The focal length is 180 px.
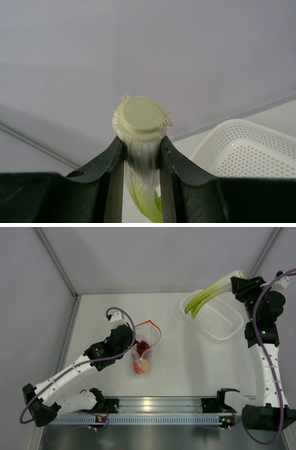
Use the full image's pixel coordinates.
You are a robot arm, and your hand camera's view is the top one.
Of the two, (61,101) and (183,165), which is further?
(61,101)

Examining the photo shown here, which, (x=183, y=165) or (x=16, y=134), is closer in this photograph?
(x=183, y=165)

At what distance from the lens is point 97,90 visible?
2.035 ft

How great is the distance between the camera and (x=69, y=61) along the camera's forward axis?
1.804 feet

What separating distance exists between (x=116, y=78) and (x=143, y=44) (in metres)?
0.145

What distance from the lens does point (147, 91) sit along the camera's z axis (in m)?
0.606

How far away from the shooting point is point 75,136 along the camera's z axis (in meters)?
0.825

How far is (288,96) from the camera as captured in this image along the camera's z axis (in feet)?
1.847

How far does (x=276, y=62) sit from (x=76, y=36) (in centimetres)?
55.5

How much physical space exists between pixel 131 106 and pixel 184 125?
59.8 centimetres

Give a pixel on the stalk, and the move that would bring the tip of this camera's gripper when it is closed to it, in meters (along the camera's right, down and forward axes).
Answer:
[141,118], offset (-0.001, -0.016, -0.024)

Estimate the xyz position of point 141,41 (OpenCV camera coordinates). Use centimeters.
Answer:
(-1.8, -19.3, 48.6)

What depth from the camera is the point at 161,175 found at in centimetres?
11.5

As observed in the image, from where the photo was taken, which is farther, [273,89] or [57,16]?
[273,89]

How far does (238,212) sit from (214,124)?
685mm

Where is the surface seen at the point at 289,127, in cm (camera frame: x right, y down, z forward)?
(39.6, 4.2, 50.1)

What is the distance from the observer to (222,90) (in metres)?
0.573

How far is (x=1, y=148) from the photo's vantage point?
810 mm
